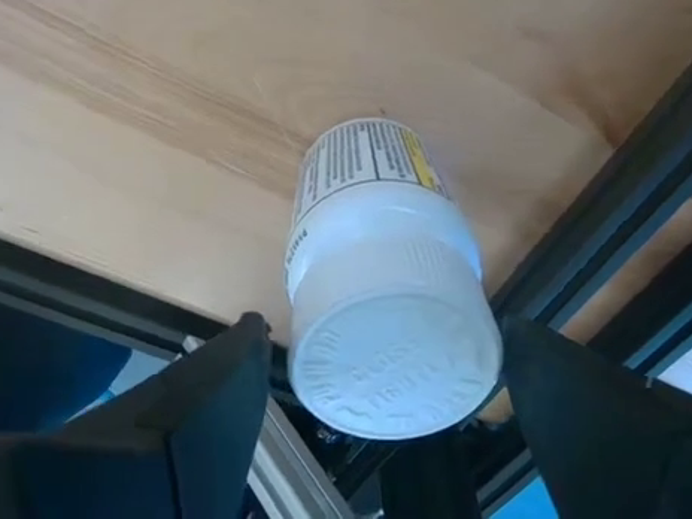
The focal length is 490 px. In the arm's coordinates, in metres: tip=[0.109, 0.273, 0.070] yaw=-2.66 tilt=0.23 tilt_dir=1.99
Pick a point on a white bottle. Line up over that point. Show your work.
White bottle: at (385, 294)
Where the gripper would land: (395, 333)
Offset right in the image ≈ -0.004 m
Offset up in the image ≈ 0.022 m
Image right, in the arm's axes = (cos(yaw), sin(yaw)) = (cos(-2.66), sin(-2.66)) = (-0.886, -0.463)
Image up, in the arm's axes = (-sin(yaw), cos(yaw)) = (0.463, -0.886)
Move = offset right × image right + offset up × image up = -0.004 × (-0.886, -0.463) + 0.022 × (0.463, -0.886) = (0.014, -0.018) m
New position = tip + move = (0.109, 0.273) + (0.014, -0.018) = (0.123, 0.255) m
Distance to move = √(0.014² + (-0.018)²) = 0.023 m
Already lined up (within 0.02 m)? 0.023 ≥ 0.02, so no
